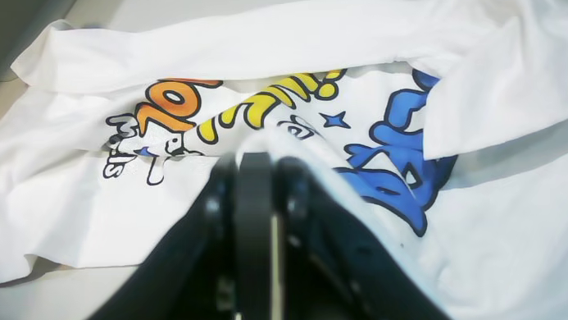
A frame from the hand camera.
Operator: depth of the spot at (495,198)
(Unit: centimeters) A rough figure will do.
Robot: It's about 26 cm away.
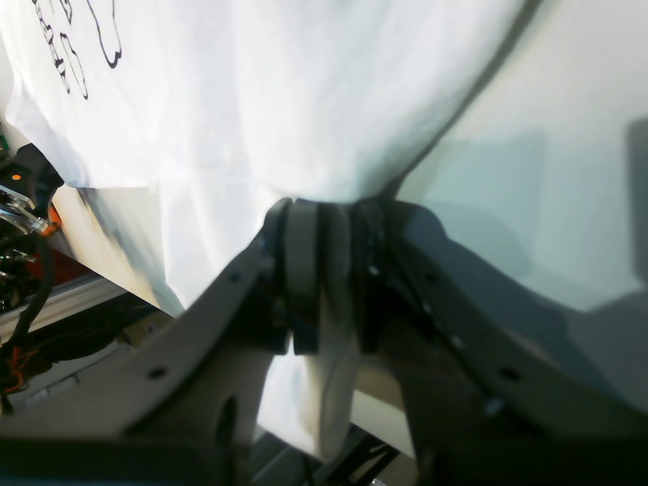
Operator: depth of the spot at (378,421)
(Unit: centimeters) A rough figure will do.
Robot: It's about 16 cm away.
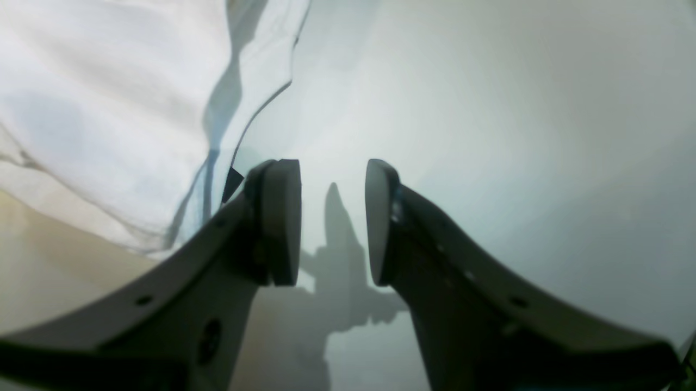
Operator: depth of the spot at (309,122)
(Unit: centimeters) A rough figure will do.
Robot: It's about 18 cm away.
